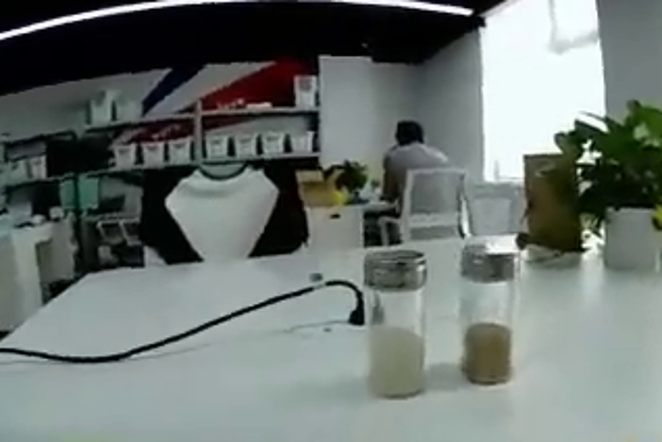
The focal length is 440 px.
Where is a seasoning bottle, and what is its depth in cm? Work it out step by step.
Pixel: (394, 272)
Opposite edges: (395, 251), (395, 397)
Span in the image = 397 − 251 = 146 px
Actual span ≈ 12.6 cm
Depth = focal length × actual span / span in the image = 440 × 12.6 / 146 = 38.0 cm
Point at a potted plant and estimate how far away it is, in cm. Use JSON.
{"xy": [644, 178], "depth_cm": 77.5}
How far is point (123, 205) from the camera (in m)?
4.478
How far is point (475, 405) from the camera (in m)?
0.352
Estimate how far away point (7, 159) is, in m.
3.787
